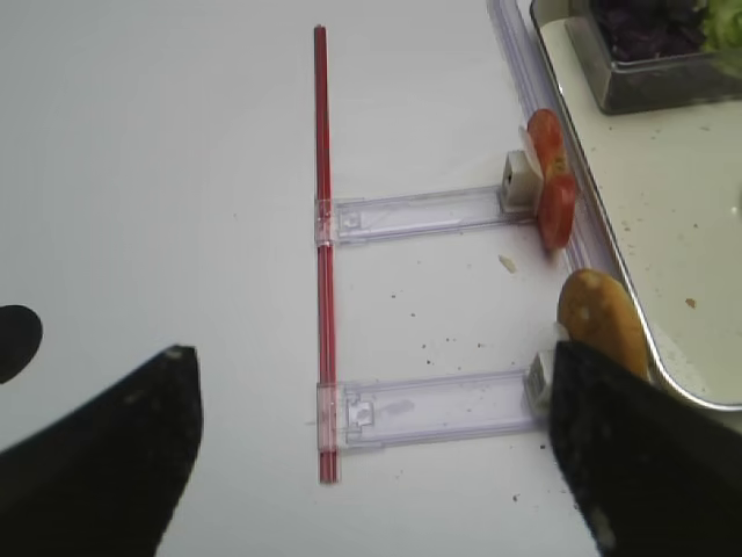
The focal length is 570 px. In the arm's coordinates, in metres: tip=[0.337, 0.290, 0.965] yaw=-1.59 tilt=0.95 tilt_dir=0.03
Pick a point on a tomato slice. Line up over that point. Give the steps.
Tomato slice: at (554, 217)
Going straight down, the gripper lands at: (399, 526)
Offset right in the picture: about 0.099 m
Offset up in the picture: about 0.158 m
Picture right, in the arm's axes = (cos(yaw), sin(yaw)) = (cos(-1.59), sin(-1.59)) = (-0.019, -1.000)
Picture up, in the arm's axes = (-sin(yaw), cos(yaw)) = (1.000, -0.019)
Move = offset right * picture right + offset up * picture up = 0.099 * (-0.019, -1.000) + 0.158 * (1.000, -0.019) = (0.156, -0.102) m
Goal = tip + move = (0.337, 0.290) + (0.156, -0.102) = (0.493, 0.188) m
Distance to move = sqrt(0.156^2 + (-0.102)^2) = 0.186 m
Lined up already (within 0.02 m)? 0.186 >= 0.02, so no
